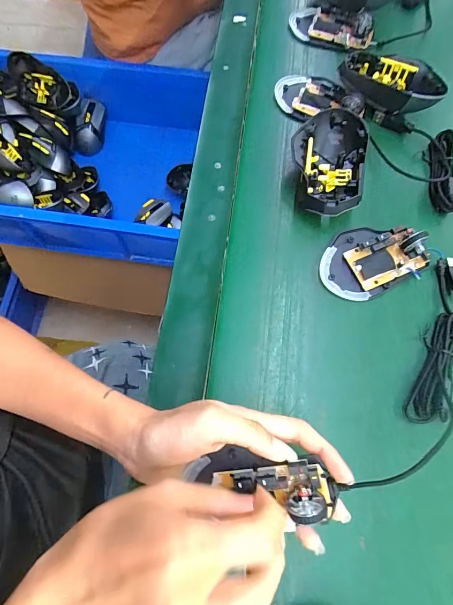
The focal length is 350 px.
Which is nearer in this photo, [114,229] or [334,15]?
[334,15]

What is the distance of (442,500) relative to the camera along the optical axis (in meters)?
0.294

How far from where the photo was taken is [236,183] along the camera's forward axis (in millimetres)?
397

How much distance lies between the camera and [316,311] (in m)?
0.341

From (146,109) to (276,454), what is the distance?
0.829 metres

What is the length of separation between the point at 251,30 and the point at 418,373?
481 millimetres

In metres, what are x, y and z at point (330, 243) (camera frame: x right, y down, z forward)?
(0.106, -0.061, 0.362)

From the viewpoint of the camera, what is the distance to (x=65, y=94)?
28.72 inches

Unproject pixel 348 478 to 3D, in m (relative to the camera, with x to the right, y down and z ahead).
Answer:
(0.082, 0.118, 0.237)

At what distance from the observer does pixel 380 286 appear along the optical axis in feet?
1.137

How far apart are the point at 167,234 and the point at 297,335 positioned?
1.133 ft

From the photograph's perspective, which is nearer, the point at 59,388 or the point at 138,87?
the point at 59,388

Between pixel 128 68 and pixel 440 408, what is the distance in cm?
80.9

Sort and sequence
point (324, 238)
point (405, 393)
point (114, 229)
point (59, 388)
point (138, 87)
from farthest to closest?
point (138, 87), point (114, 229), point (324, 238), point (405, 393), point (59, 388)

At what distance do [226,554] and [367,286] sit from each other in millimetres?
259

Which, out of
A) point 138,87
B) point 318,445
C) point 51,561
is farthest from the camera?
point 138,87

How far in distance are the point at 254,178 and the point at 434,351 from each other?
25.5 cm

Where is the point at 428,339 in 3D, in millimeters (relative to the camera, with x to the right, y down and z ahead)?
(190, 34, 330)

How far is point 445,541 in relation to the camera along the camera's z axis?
0.284m

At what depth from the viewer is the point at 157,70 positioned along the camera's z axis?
2.352 ft

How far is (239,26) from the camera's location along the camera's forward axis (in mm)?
480

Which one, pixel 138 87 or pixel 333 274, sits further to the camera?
pixel 138 87

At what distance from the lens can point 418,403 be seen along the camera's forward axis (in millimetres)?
308
